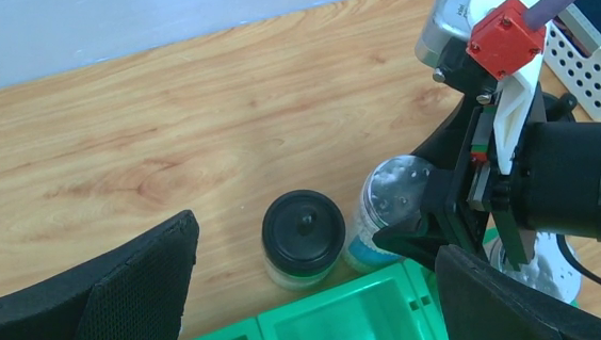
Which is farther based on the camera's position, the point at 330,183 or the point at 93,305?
the point at 330,183

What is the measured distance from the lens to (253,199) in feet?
1.488

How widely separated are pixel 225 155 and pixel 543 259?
30.3 cm

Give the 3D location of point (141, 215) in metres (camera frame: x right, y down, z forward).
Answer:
(-0.152, 0.044, 0.443)

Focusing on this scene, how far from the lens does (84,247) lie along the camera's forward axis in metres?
0.430

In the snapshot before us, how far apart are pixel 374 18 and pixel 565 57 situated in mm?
213

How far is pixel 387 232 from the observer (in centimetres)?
28.7

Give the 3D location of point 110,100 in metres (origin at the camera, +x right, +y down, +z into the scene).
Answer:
(-0.196, -0.071, 0.484)

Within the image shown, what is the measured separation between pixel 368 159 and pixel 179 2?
0.244 metres

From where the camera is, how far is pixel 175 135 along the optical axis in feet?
1.555

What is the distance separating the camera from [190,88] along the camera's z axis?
1.619ft

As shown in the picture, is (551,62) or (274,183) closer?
(274,183)

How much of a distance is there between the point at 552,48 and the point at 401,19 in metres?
0.170

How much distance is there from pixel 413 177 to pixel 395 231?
49mm

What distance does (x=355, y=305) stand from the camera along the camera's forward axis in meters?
0.418

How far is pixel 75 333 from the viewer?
0.241 feet

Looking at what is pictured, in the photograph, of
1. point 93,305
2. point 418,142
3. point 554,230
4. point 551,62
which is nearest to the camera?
point 93,305

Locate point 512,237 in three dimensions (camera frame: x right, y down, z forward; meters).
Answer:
(0.104, 0.033, 0.221)

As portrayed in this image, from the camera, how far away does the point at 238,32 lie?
0.521 m

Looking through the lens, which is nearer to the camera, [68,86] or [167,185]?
[167,185]

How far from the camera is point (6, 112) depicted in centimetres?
47.4

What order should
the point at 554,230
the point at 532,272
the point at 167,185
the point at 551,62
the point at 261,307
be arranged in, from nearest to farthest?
1. the point at 554,230
2. the point at 532,272
3. the point at 261,307
4. the point at 167,185
5. the point at 551,62

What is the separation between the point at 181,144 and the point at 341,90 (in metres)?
0.178
